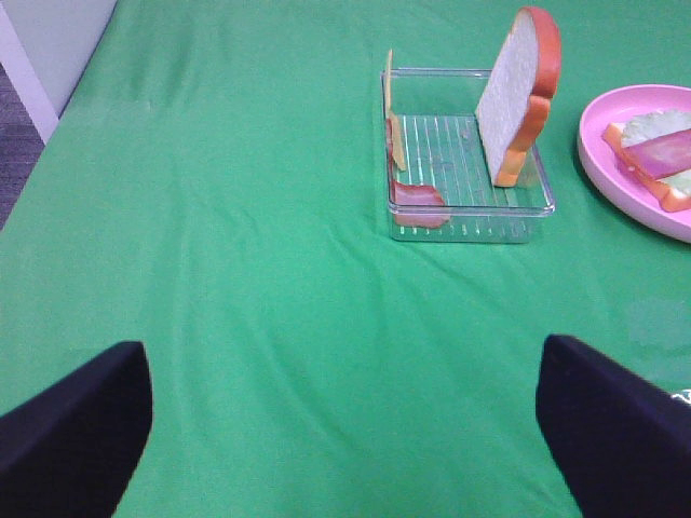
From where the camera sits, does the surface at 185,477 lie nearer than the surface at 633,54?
Yes
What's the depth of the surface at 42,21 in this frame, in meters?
0.538 metres
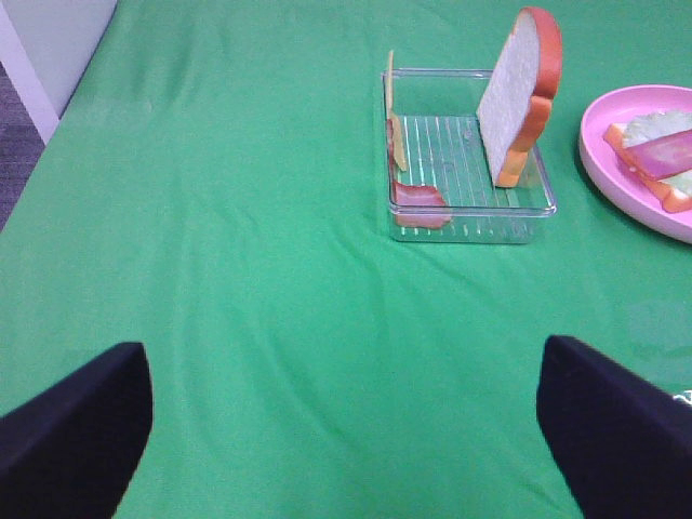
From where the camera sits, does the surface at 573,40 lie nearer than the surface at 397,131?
No
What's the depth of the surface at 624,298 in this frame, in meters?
0.429 metres
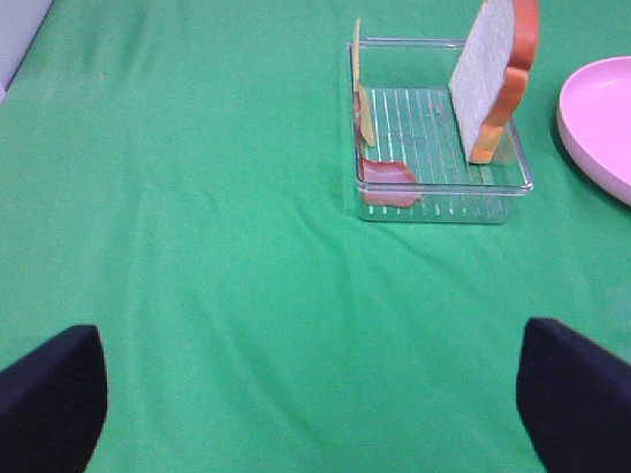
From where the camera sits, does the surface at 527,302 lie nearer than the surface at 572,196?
Yes
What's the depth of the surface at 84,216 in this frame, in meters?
0.457 metres
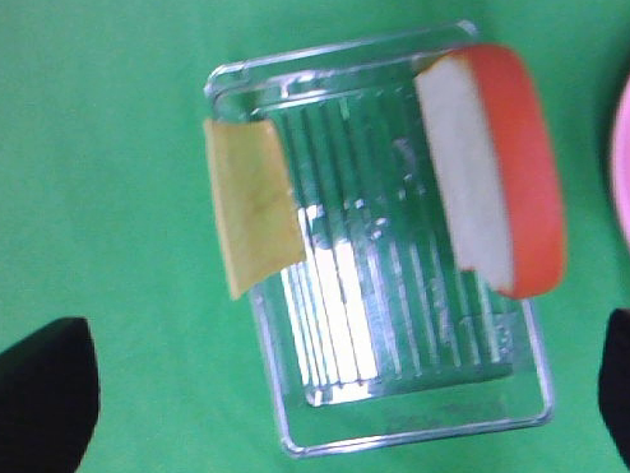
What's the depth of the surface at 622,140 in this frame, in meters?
0.308 metres
